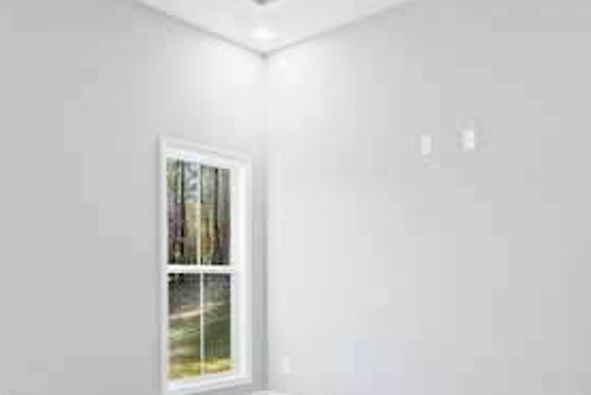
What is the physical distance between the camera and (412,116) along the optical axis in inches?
165

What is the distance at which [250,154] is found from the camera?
5.05 metres

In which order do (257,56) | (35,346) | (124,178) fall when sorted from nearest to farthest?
(35,346) < (124,178) < (257,56)

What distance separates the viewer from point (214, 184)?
16.1 feet

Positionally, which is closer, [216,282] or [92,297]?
[92,297]

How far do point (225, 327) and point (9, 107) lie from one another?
2323 millimetres

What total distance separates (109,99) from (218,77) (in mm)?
1065

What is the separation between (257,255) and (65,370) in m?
1.91

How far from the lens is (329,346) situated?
4.44m

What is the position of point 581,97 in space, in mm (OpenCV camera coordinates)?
(1649, -552, 3414)

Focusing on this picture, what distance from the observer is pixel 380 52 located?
445 cm

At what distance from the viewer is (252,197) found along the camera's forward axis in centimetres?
500

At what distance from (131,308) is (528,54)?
309 cm

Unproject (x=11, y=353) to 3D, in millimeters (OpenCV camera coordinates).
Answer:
(-1698, 945, 3353)

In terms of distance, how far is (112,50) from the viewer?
4134 millimetres

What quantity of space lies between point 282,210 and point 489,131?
1889 millimetres

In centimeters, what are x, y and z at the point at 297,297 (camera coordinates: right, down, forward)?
(2, 86, 475)

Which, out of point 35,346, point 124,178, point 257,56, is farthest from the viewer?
point 257,56

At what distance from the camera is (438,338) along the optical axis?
150 inches

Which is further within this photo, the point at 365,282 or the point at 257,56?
the point at 257,56

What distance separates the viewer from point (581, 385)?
3.16m

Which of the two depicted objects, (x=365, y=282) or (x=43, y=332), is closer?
(x=43, y=332)

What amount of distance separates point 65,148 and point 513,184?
112 inches
